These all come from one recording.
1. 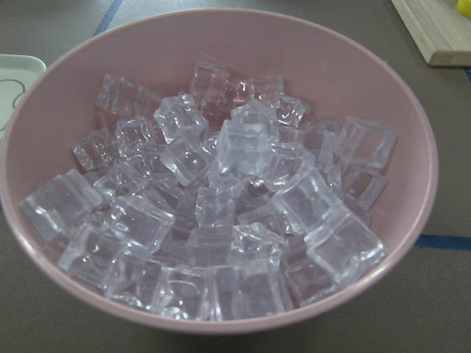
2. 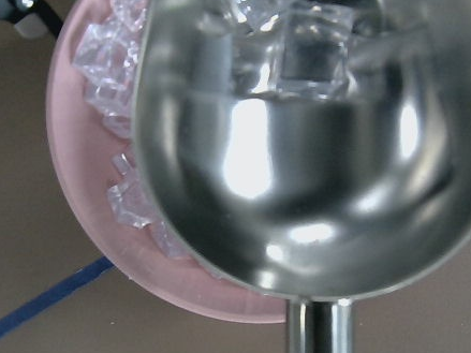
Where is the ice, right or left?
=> Right
